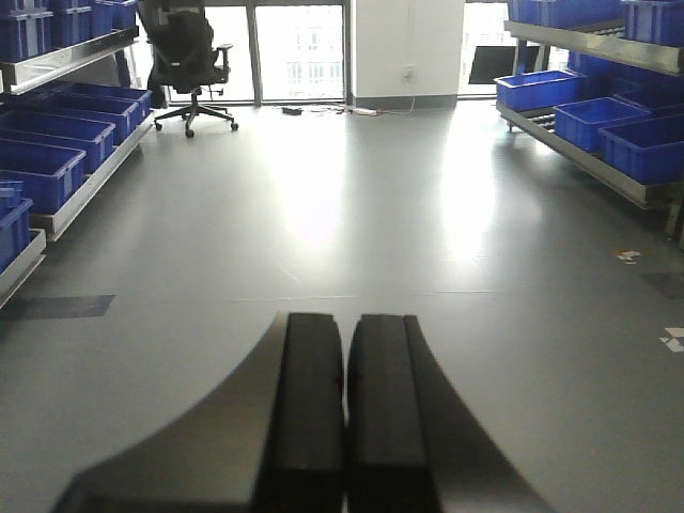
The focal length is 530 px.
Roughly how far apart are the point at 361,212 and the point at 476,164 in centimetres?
87.2

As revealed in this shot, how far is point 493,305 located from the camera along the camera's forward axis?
5.856 ft

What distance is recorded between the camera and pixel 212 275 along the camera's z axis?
1966 mm

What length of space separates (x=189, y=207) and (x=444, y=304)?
4.387 ft

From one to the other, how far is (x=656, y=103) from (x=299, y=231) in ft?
5.909

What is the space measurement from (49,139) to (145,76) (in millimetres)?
1237

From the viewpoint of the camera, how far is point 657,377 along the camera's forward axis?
1461 millimetres

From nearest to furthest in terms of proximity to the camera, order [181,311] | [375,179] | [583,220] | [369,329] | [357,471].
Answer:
[357,471]
[369,329]
[181,311]
[583,220]
[375,179]

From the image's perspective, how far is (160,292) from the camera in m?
1.849

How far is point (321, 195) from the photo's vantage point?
104.87 inches

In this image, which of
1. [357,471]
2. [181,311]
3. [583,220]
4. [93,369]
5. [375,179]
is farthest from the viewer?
[375,179]

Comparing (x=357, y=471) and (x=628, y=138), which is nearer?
(x=357, y=471)

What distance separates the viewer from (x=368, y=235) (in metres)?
2.254

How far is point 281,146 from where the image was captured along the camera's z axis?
338.2cm

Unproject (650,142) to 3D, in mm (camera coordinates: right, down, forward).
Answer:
(1362, -391, 2250)

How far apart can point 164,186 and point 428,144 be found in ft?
5.176

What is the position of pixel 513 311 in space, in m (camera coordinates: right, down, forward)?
(0.612, 0.251, 1.751)

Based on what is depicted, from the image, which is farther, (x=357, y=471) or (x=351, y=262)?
(x=351, y=262)

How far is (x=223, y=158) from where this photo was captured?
321.6cm

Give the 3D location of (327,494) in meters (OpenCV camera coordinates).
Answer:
(0.000, 0.038, 0.078)

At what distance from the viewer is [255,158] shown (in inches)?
126.07

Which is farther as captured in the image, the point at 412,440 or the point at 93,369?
the point at 93,369

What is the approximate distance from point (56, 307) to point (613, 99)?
2.506m
